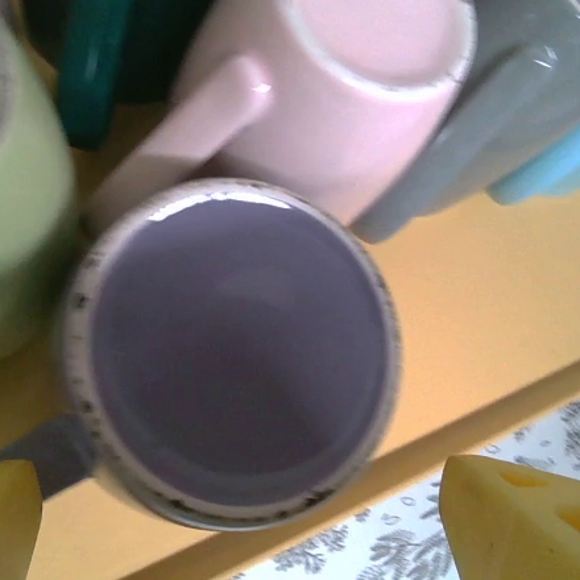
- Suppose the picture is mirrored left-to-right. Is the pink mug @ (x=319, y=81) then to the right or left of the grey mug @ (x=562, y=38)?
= right
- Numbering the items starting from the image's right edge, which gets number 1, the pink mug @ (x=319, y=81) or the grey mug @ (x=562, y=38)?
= the grey mug
